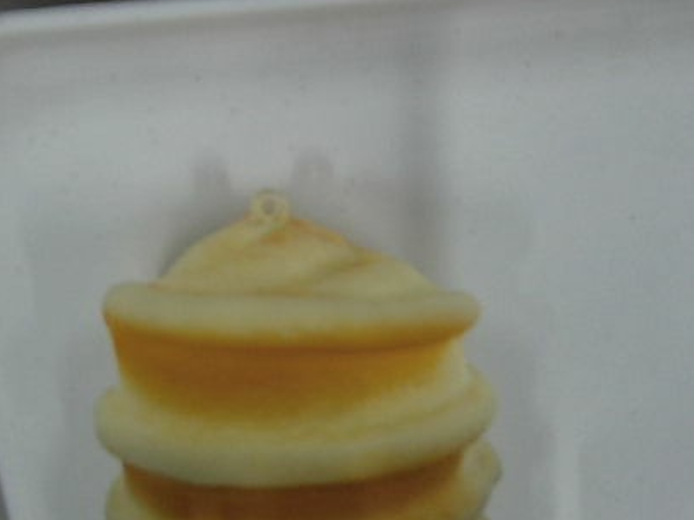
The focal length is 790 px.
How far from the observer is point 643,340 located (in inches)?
6.14

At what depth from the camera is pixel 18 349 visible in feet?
0.469

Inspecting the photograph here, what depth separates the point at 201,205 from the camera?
138mm

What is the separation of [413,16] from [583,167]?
0.041 metres

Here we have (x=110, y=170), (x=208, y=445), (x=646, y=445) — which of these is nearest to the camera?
(x=208, y=445)

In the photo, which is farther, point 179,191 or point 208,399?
point 179,191

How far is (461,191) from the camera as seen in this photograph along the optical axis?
142mm

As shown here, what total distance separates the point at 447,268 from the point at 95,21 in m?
0.074

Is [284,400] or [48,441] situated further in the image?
[48,441]

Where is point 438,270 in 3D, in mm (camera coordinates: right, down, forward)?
(17, 2, 147)

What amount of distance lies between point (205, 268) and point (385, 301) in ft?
0.096

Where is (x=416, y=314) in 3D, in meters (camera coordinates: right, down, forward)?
(0.010, 0.008, 0.119)

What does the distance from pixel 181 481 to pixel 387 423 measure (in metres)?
0.031

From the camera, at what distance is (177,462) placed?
11.1 cm

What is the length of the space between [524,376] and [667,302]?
3.0 centimetres

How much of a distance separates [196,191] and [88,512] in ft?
0.232

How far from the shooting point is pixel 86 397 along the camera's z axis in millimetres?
148

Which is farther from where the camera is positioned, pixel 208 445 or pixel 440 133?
pixel 440 133

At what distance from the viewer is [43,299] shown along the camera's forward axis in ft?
0.461

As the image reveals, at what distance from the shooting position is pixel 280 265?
0.124m

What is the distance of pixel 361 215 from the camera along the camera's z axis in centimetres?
14.2

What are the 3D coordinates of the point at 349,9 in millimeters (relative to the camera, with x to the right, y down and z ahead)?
(0, -40, 127)

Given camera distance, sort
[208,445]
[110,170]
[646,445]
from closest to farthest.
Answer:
1. [208,445]
2. [110,170]
3. [646,445]
